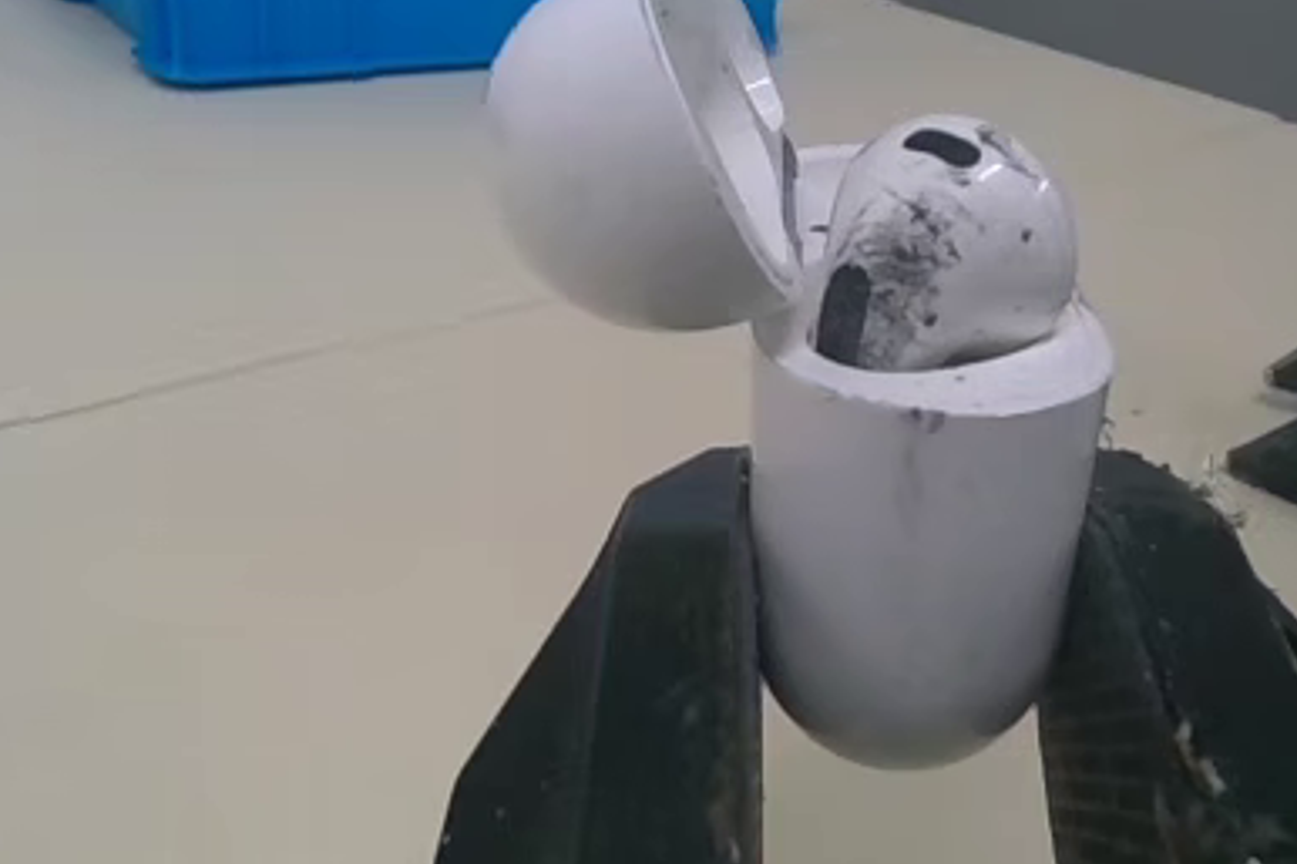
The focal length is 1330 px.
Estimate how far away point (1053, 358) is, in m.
0.07
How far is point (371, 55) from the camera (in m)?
0.52
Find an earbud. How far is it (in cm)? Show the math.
Pixel: (952, 226)
Endpoints: (935, 368), (972, 122)
Apparent size = √((972 - 935)² + (368 - 122)²) = 249 px
Actual size ≈ 1.4 cm
Distance from the camera = focal length · actual size / apparent size = 1330 · 1.4 / 249 = 7.5 cm
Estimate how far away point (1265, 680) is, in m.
0.07
